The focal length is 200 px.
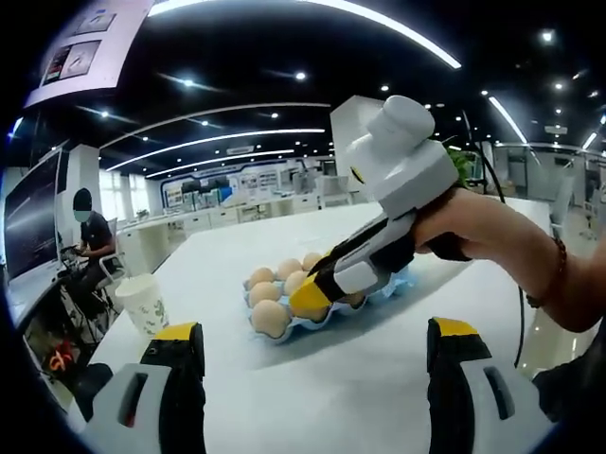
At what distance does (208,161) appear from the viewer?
16.868 feet

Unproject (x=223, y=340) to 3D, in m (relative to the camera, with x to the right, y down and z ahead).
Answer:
(-0.108, 0.138, 0.205)

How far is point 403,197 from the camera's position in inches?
4.76

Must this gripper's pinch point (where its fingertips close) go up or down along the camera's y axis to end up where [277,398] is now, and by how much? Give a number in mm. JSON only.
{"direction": "down", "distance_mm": 96}

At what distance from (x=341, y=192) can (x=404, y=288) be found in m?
3.268

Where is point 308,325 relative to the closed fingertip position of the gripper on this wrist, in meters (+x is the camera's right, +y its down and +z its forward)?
(-0.001, 0.052, 0.074)

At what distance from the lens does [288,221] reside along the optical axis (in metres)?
0.976

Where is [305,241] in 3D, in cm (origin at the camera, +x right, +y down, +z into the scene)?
(-1.8, 3.6, 60.8)

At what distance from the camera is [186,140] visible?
408.4 centimetres

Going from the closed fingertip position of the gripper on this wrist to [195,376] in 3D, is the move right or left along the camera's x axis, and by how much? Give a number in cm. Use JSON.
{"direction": "left", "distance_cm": 4.7}

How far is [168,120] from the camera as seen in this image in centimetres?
286.0

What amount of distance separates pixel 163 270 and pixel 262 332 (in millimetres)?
469

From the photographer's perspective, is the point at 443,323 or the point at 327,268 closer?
the point at 443,323

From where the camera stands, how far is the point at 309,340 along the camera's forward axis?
0.203 m

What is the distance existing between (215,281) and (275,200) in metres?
2.787

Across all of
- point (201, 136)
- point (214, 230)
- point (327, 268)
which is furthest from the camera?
point (201, 136)

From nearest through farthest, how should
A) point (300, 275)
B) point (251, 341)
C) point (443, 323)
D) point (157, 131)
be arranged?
1. point (443, 323)
2. point (251, 341)
3. point (300, 275)
4. point (157, 131)

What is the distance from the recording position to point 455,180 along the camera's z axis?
0.111m

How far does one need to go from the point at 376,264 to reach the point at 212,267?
0.450 metres

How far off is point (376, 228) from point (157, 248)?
3.657 meters

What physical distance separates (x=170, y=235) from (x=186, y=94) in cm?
258.6

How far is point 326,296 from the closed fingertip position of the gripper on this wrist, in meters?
0.041

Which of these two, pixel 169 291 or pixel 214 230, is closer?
pixel 169 291

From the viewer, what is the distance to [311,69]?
2509mm

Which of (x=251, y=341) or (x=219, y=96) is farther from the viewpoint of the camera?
(x=219, y=96)

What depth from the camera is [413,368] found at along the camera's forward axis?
13.6 centimetres

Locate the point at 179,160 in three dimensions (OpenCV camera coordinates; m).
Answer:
(-4.061, -2.144, 4.949)
